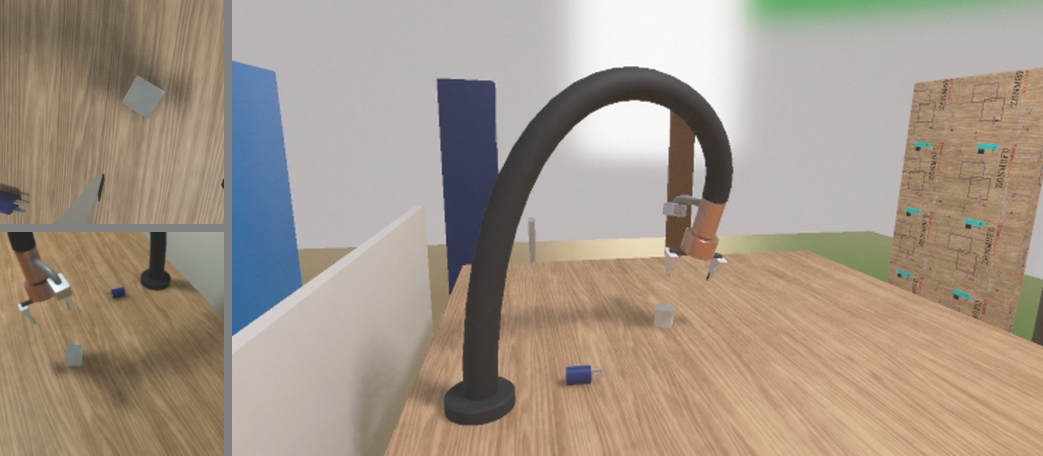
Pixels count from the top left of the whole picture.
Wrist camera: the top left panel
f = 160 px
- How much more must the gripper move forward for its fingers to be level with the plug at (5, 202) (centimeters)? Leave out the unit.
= 8.5
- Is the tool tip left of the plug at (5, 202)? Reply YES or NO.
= NO.
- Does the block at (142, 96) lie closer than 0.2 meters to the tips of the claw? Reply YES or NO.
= YES.
